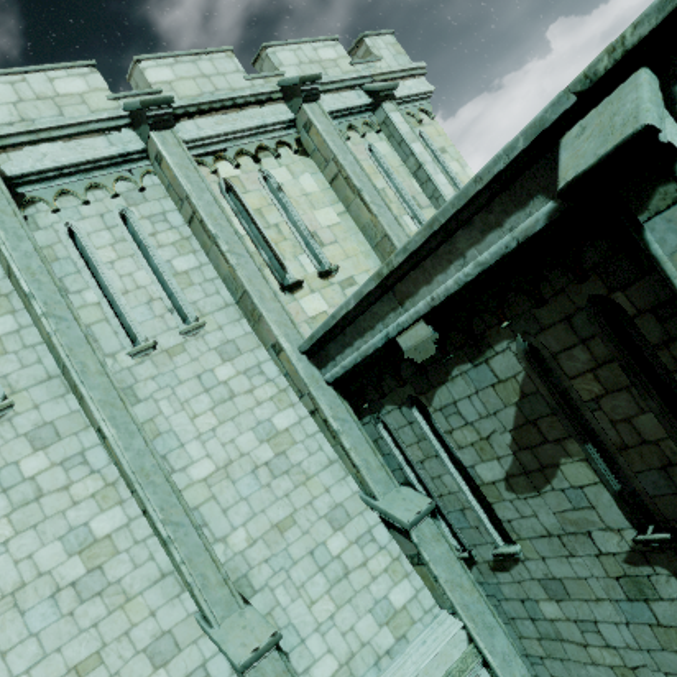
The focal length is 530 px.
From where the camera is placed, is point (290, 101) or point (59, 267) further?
point (290, 101)

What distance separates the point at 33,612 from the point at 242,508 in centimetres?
301

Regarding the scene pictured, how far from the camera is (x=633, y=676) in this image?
6751mm

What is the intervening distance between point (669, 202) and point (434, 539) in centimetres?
568

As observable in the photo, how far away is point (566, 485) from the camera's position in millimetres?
6599

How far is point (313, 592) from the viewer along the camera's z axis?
7.43 m

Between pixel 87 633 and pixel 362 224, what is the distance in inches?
354

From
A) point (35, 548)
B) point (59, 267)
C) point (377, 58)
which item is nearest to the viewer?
point (35, 548)

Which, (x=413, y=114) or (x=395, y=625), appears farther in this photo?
(x=413, y=114)

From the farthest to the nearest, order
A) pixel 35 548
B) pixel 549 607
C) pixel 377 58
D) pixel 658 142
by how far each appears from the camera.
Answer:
1. pixel 377 58
2. pixel 549 607
3. pixel 35 548
4. pixel 658 142

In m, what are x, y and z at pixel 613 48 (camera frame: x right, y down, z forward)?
(2.03, -2.17, 4.50)

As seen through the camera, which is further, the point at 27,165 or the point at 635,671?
the point at 27,165

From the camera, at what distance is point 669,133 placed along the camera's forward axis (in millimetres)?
4328

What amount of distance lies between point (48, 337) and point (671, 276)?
7.15 meters

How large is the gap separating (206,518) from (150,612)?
4.68 feet

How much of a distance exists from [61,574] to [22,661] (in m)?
1.02

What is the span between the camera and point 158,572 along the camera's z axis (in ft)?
21.6

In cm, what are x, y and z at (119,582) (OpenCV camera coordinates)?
(-288, 320, 632)

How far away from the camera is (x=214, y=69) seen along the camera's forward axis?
11.2 metres

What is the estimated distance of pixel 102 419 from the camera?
672 centimetres

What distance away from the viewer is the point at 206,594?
647 cm

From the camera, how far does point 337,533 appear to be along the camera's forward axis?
806 centimetres

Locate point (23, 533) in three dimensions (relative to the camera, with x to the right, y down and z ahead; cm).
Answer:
(-404, 250, 608)
